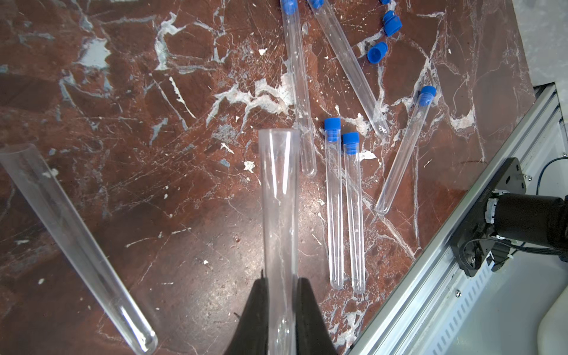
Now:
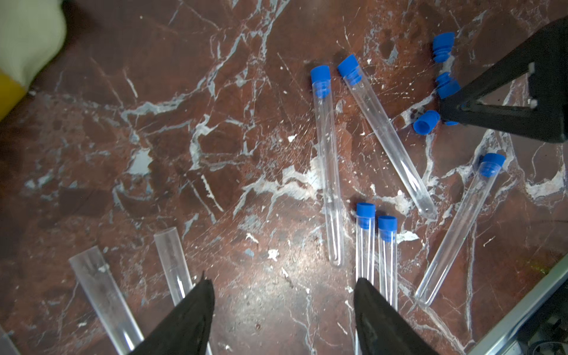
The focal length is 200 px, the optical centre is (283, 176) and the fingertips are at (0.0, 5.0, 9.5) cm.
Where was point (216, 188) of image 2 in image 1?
[186, 92]
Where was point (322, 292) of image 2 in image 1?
[297, 204]
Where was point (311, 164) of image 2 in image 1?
[282, 79]
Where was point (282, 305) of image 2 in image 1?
[260, 217]
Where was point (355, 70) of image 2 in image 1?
out of view
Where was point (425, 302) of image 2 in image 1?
[383, 214]
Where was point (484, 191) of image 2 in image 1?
[422, 120]
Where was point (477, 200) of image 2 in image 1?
[417, 127]
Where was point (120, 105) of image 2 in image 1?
out of view
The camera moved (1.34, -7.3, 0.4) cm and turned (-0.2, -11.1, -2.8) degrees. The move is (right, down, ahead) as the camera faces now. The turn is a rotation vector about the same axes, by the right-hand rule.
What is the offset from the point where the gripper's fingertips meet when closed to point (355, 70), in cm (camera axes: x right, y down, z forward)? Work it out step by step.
Match in image 1: out of view, so can't triangulate
Depth ≈ 16.6 cm
Right of the camera ≈ 6.1 cm
Down from the camera ≈ -8.3 cm
From the fingertips = (right, down, depth) − fingertips = (6.1, -8.3, 16.6) − (0.0, 5.0, 9.5) = (6.1, -13.3, 7.1) cm
Between the fingers? no
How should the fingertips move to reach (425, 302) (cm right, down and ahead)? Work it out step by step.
Match in image 1: (383, 214)
Lens distortion: small
Without the rotation = (383, 214) rotated by (0.2, 11.1, 2.8) degrees = (435, 225)
Parallax in y = 225 − 302 = -77 px
Pixels from centre = 225 − 176 = 49 px
Depth = (focal length × move down − pixels from centre × move ahead) ÷ parallax = (200 × (-7.3) − 49 × 0.4) ÷ (-77) = (-1460 − 19.6) ÷ (-77) = -1479.6 ÷ (-77) = 19.2 cm
Right of the camera ≈ 13.8 cm
Down from the camera ≈ 11.4 cm
From the fingertips = (right, down, depth) − fingertips = (13.8, 11.4, 19.2) − (0.0, 5.0, 9.5) = (13.8, 6.4, 9.7) cm
Between the fingers? no
